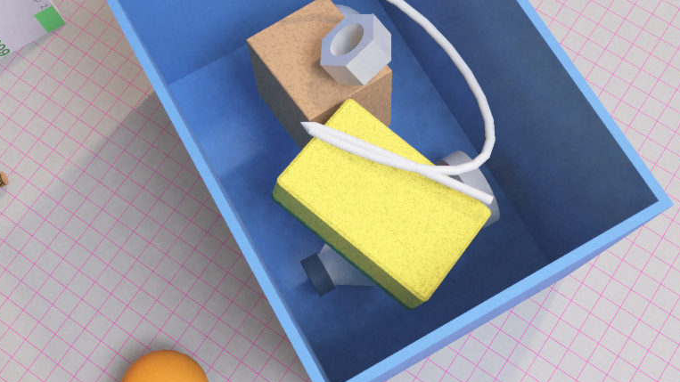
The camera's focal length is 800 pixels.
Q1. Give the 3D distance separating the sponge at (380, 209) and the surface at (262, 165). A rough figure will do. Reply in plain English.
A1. Straight line: 20 cm.

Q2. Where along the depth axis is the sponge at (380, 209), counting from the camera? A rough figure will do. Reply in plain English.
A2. It's about 47 cm away.

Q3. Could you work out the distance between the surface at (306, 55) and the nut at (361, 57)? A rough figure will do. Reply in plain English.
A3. Estimated: 6 cm.

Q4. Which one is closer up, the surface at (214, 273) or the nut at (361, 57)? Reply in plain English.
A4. The nut at (361, 57) is nearer.

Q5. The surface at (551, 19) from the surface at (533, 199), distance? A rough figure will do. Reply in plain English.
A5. They're about 18 cm apart.

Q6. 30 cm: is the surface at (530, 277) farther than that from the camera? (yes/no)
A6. Yes

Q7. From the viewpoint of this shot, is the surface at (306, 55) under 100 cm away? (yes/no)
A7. Yes

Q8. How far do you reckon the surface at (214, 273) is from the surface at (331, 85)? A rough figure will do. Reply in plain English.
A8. It's about 20 cm.

